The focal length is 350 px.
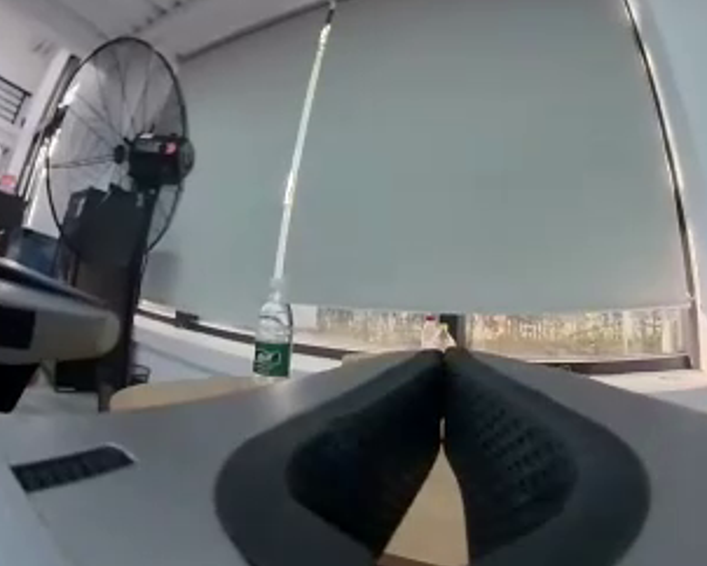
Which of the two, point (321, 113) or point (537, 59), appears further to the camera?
point (321, 113)

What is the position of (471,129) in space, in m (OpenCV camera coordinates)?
(0.536, -0.696, 1.466)

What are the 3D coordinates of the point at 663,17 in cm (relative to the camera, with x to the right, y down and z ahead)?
(123.9, -101.1, 80.0)

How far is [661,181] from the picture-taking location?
3.377 feet

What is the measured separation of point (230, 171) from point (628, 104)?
2350 millimetres

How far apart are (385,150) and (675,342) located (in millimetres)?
1580

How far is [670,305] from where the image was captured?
3.353ft

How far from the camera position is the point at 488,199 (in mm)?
1410

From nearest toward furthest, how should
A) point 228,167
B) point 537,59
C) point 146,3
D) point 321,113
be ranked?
1. point 537,59
2. point 321,113
3. point 228,167
4. point 146,3

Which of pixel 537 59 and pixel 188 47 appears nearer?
pixel 537 59

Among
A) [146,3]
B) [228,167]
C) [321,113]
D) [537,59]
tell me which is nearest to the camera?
[537,59]

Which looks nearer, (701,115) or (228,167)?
(701,115)

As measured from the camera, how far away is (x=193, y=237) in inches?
95.60

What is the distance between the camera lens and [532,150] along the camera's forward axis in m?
1.31

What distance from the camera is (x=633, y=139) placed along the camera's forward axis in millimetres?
1084

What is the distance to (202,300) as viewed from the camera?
2.30m

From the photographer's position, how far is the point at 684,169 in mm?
916

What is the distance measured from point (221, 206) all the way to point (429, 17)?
1780 mm

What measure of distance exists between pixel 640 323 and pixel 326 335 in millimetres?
1480

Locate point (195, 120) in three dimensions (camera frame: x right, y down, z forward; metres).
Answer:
(-1.339, -1.224, 2.665)

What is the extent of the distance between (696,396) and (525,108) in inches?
52.35

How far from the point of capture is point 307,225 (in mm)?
1891

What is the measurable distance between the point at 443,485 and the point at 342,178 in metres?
1.60
